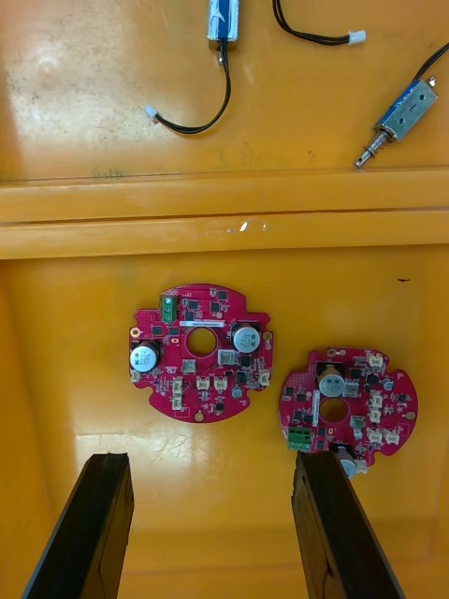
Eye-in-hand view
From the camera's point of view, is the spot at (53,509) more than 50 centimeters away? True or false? False.
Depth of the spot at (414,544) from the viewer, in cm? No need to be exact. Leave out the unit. 30
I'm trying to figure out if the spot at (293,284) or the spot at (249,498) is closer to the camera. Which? spot at (293,284)
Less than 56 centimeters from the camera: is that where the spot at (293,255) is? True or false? True.
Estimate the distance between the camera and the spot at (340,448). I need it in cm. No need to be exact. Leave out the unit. 25
